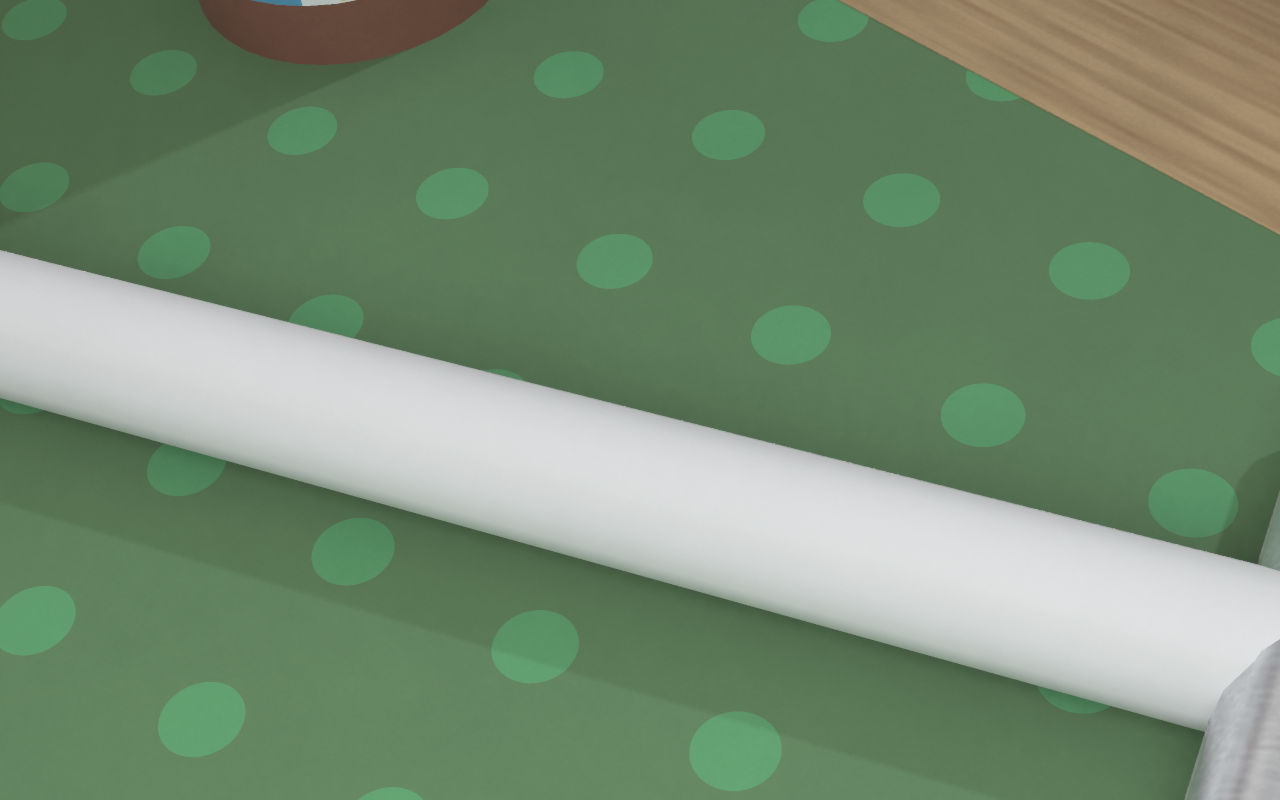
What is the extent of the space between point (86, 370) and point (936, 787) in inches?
6.05

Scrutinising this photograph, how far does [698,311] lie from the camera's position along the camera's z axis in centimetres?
39.2

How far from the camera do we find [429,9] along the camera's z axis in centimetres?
44.3

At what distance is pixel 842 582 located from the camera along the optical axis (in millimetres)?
326

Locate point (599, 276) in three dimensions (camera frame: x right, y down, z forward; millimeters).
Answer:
(-7, -22, 400)

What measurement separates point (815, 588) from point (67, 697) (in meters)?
0.119

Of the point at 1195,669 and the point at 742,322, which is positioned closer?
the point at 1195,669

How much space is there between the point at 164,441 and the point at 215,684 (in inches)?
1.80

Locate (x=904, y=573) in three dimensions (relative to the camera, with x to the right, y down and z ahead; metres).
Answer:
(0.038, 0.025, 0.323)

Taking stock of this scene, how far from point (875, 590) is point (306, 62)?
0.184 metres

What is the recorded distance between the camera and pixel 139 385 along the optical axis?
367 mm

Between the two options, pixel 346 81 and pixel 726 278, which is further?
pixel 346 81

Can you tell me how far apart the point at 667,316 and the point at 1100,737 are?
110 mm

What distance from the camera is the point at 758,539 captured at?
0.330 m

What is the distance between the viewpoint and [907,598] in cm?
32.3

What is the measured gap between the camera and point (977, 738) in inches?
12.97

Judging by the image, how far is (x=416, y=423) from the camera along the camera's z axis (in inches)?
13.79

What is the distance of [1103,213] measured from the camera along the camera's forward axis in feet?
1.298

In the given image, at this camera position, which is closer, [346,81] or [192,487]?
[192,487]

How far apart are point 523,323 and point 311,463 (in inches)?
2.09

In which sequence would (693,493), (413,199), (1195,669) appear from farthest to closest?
(413,199) → (693,493) → (1195,669)

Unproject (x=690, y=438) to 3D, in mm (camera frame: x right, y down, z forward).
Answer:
(8, 6, 340)

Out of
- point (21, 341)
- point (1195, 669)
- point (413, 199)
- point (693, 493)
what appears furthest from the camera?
point (413, 199)
